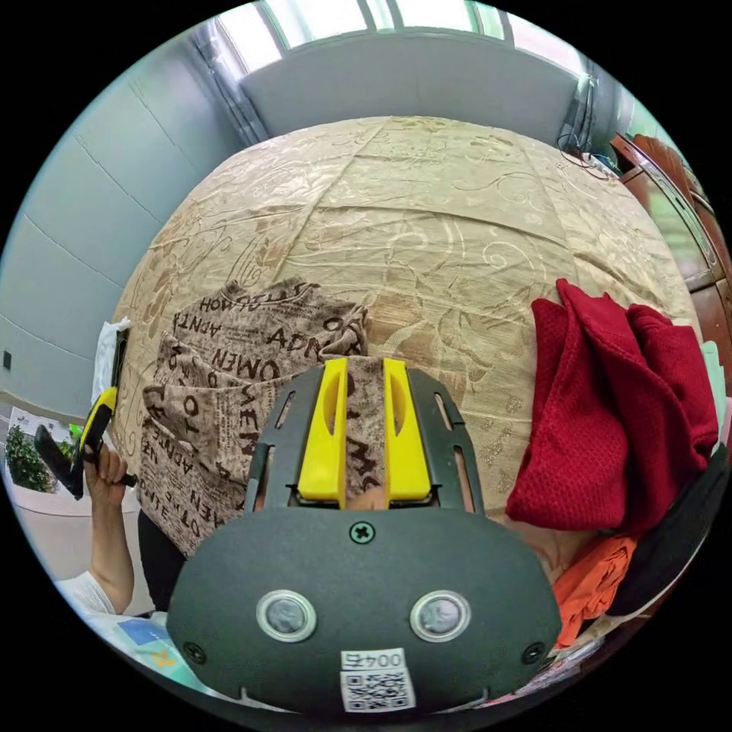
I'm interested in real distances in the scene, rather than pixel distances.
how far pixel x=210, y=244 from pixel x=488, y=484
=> Approximately 978 mm.
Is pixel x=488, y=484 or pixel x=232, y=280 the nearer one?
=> Pixel x=488, y=484, it seems.
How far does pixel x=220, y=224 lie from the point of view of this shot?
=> It's about 556 mm away.
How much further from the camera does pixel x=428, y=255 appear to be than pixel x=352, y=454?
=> Pixel x=428, y=255 is farther by 76 mm.
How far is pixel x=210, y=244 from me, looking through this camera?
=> Looks like 533 mm.
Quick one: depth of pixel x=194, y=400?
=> It's 376 mm away.
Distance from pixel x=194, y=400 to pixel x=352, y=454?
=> Estimated: 374 mm.
